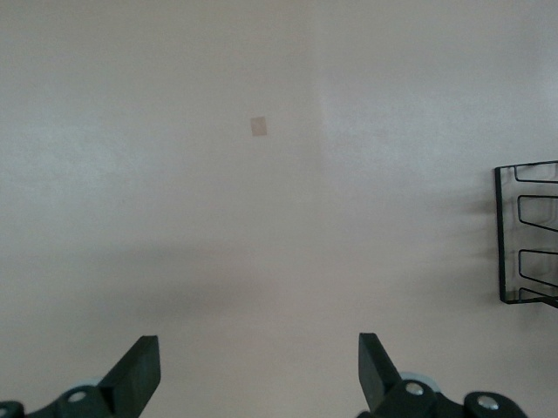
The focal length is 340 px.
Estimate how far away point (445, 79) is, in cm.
53.2
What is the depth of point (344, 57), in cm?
53.1
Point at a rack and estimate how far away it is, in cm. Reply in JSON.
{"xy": [526, 186], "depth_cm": 54.1}
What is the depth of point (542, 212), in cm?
54.5
